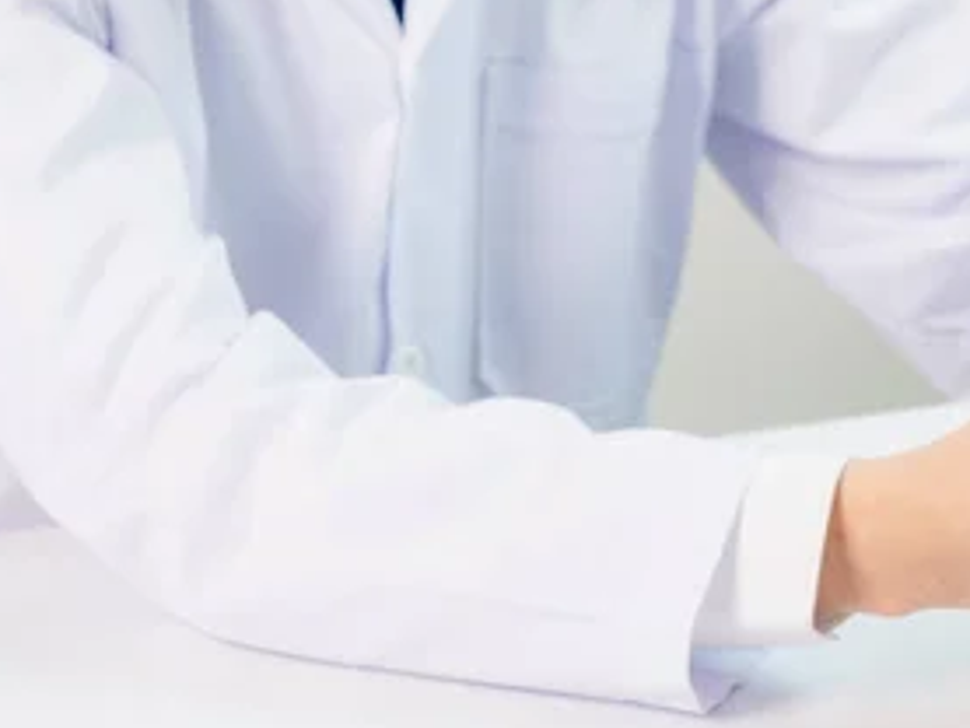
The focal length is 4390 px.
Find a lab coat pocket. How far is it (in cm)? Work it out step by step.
Position in the image: (572, 236)
Edges: (562, 64), (579, 414)
Span in the image = sqrt((579 - 562)^2 + (414 - 64)^2) = 350 px
True span: about 16.2 cm
Depth = focal length * true span / span in the image = 4390 * 16.2 / 350 = 203.2 cm
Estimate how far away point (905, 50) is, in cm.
202.1
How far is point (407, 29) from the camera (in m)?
1.887
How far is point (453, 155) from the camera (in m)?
1.940
